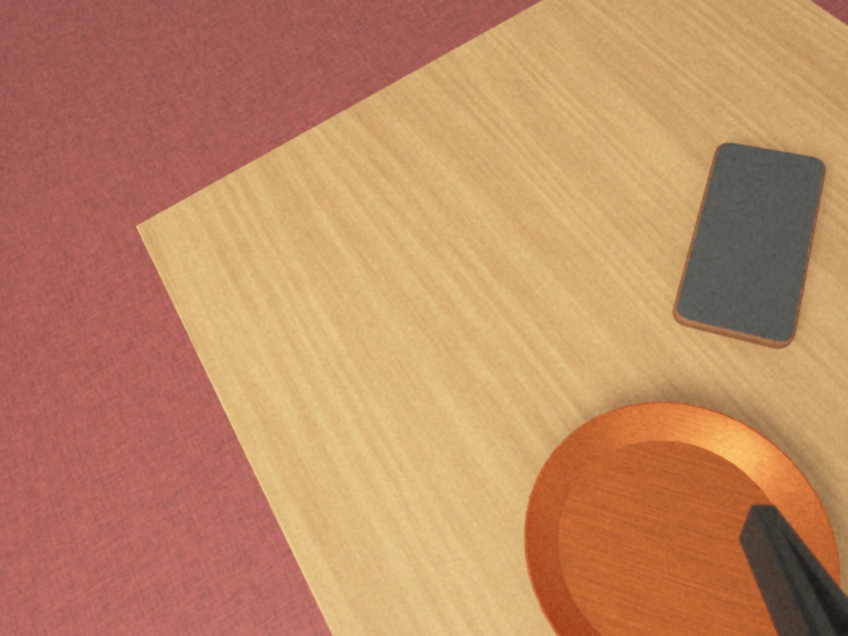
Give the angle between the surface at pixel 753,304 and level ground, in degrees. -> About 0 deg.
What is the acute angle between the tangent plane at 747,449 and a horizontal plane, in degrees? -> About 39 deg.
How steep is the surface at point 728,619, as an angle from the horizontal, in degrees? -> About 0 deg.
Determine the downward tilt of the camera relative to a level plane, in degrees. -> About 61 deg.
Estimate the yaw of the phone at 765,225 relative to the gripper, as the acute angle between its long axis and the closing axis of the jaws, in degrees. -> About 70 deg.
